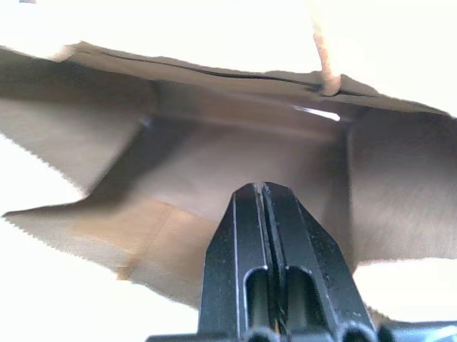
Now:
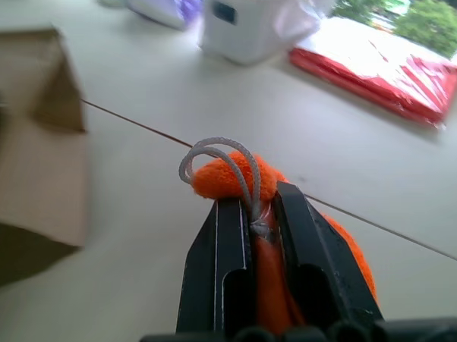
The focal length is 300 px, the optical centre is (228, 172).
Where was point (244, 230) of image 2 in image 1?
on the gripper
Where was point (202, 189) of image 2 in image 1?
moved
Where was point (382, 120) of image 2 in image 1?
out of view
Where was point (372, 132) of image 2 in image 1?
out of view
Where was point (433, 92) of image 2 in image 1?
out of view
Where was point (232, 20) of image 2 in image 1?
out of view
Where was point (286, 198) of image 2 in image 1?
on the gripper
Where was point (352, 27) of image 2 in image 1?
out of view
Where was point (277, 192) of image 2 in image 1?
on the gripper
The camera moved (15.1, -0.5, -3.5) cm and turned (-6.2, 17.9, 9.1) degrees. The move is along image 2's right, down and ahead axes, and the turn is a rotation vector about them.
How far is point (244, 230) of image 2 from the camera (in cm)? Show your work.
Same point in image 1: it moves with the camera, so can't triangulate
Estimated depth ≈ 7.2 cm
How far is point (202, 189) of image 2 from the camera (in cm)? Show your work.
Same point in image 1: it moved, so can't triangulate
Estimated depth ≈ 8.5 cm
